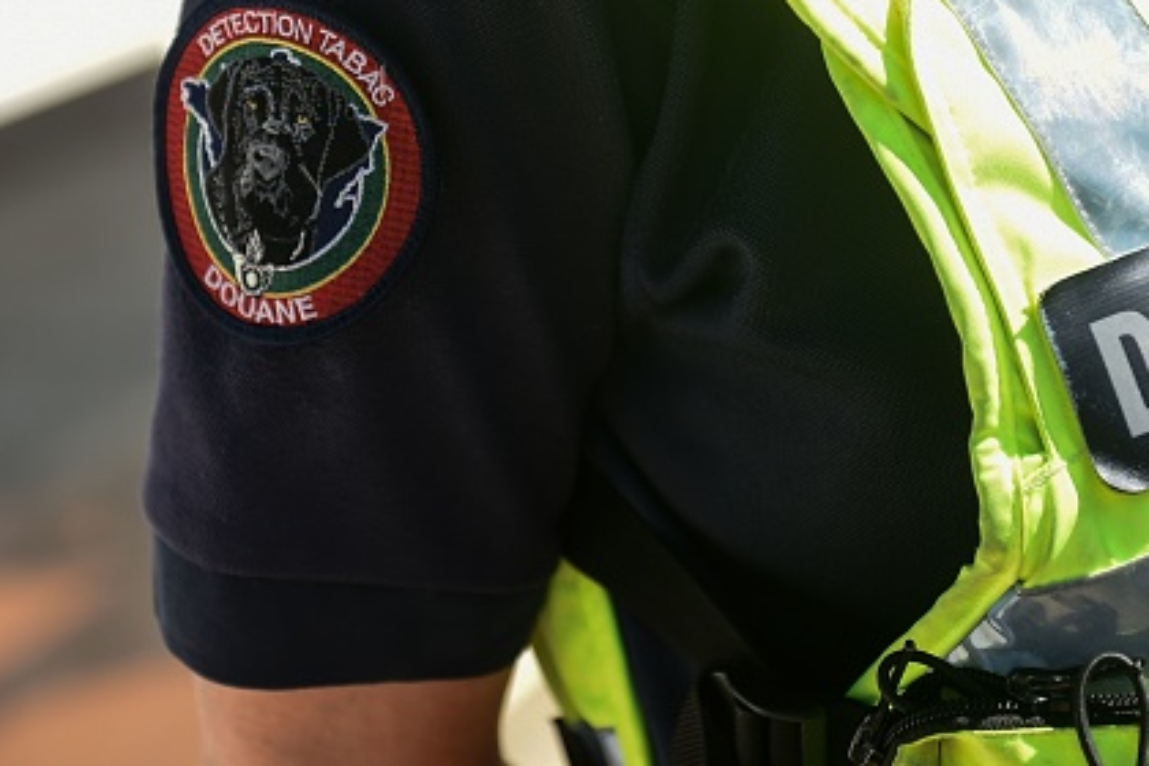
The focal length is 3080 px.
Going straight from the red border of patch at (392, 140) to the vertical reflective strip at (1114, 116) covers nineteen centimetres.
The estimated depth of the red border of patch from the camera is eighty-two centimetres.
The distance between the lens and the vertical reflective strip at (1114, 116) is eighty-one centimetres.
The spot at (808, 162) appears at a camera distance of eighty-two centimetres.
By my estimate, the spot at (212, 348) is eighty-five centimetres from the camera.
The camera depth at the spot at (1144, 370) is eighty centimetres.
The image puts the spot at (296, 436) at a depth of eighty-four centimetres.
